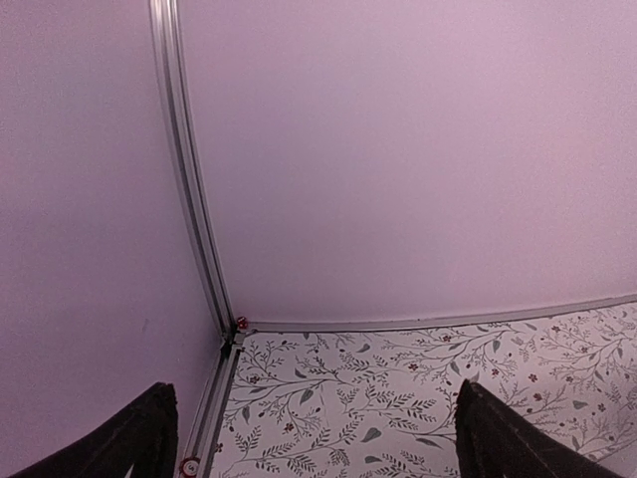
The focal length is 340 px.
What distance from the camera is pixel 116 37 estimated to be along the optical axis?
0.296 m

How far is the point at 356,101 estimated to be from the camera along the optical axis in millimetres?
441

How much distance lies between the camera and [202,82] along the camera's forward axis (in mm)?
434

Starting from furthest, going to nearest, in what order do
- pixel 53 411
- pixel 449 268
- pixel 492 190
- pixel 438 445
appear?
pixel 449 268, pixel 492 190, pixel 438 445, pixel 53 411

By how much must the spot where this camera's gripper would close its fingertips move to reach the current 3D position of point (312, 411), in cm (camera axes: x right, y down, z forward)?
(-0.5, 20.9, 36.1)

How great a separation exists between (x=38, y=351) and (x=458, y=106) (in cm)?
56.5

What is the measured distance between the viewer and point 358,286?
58.9cm

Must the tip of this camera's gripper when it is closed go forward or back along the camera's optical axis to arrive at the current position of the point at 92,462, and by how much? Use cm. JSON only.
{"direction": "back", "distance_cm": 4.4}

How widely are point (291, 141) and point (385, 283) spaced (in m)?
0.291

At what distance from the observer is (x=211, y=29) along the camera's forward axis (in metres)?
0.396

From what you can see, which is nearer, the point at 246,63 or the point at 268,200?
the point at 246,63

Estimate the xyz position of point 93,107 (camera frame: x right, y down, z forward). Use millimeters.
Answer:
(-226, -130, 278)

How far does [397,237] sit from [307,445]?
1.138 ft

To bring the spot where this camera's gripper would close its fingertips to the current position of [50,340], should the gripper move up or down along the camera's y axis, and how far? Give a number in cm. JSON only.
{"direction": "down", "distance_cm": 3.9}

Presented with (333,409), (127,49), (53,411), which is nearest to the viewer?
(53,411)

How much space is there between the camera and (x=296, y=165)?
49.0cm

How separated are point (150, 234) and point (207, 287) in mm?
198

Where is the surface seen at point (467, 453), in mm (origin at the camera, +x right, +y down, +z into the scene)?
(45, 65, 80)

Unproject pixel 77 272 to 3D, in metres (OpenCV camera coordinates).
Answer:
(-0.225, 0.036, 0.266)

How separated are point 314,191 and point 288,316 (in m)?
0.257

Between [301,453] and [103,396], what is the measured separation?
10.48 inches

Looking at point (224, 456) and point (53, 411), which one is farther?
point (224, 456)

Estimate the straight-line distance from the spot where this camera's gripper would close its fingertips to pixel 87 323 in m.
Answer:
0.290

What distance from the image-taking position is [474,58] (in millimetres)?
397

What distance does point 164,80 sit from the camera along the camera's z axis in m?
0.410

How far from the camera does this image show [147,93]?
14.95 inches

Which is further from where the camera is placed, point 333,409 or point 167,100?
point 333,409
